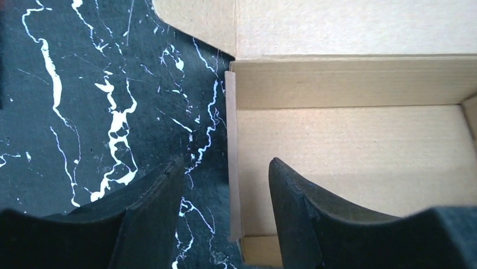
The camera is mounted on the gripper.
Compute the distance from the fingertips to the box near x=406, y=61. 11.7 cm
